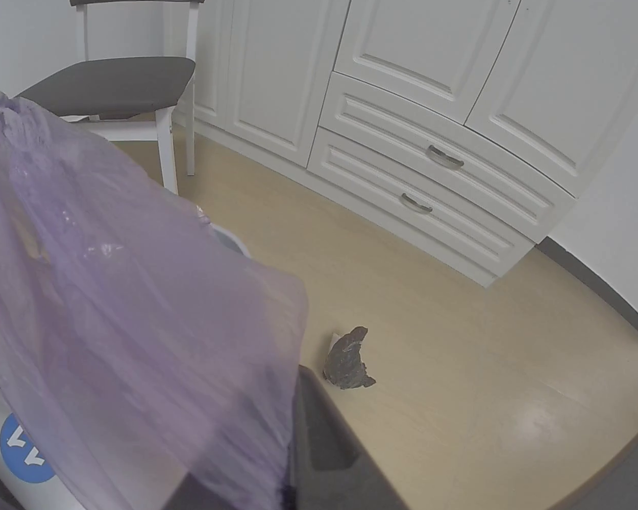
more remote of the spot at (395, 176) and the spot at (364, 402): the spot at (395, 176)
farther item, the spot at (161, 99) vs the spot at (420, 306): the spot at (420, 306)
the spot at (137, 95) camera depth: 34.8 cm
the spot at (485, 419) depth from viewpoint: 60.8 cm
